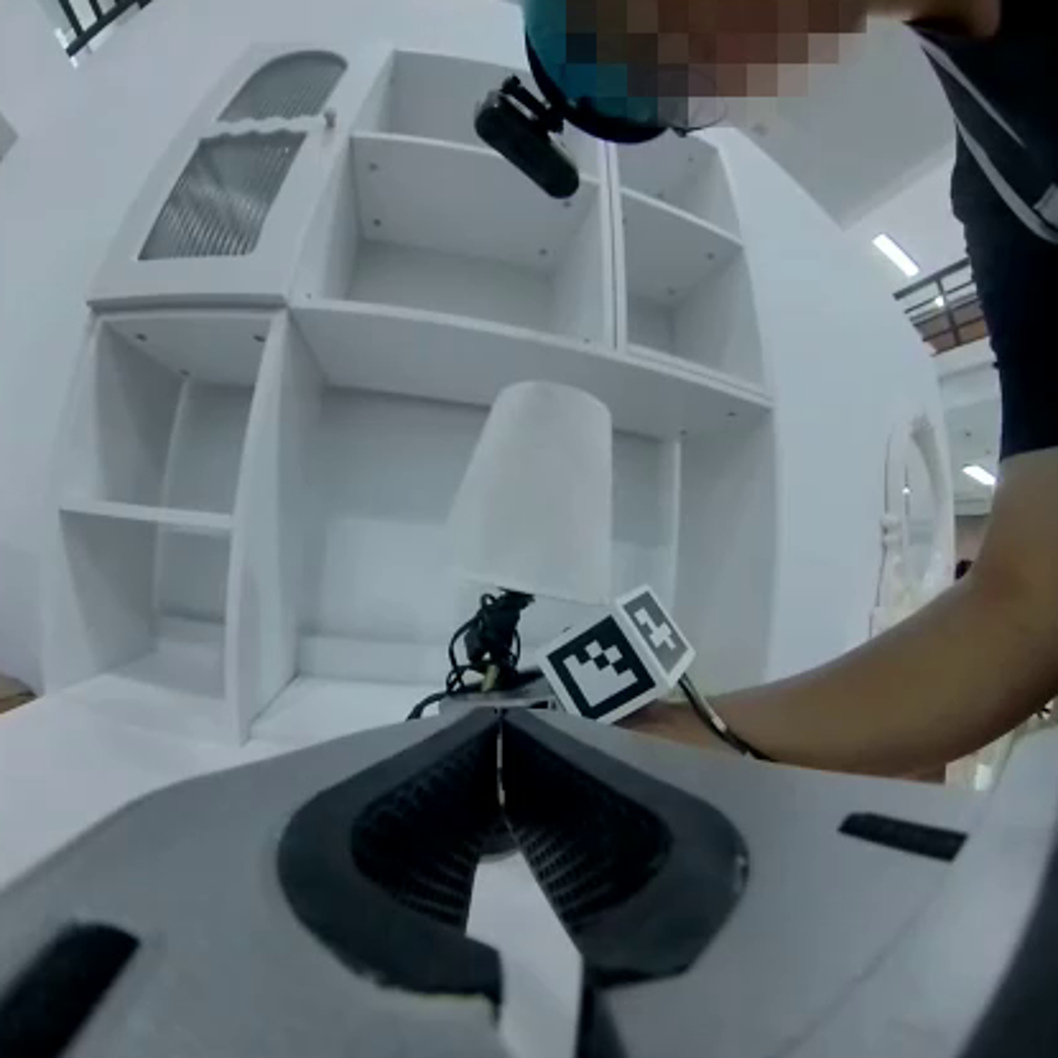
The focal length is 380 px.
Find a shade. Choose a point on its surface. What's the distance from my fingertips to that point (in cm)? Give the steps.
Where the fingertips would meet: pixel (522, 698), depth ≈ 11.0 cm
Shade: pixel (531, 518), depth ≈ 26.0 cm
Forward = object depth − fingertip depth = 26.0 − 11.0 = 15.0 cm
Right of the fingertips ≈ 1.6 cm
Down from the fingertips ≈ -5.5 cm
Distance = √(forward² + right² + down²) = √(15.0² + 1.6² + (-5.5)²) = 16.1 cm
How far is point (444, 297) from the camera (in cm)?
66.1
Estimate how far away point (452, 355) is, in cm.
48.0
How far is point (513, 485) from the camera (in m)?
0.263
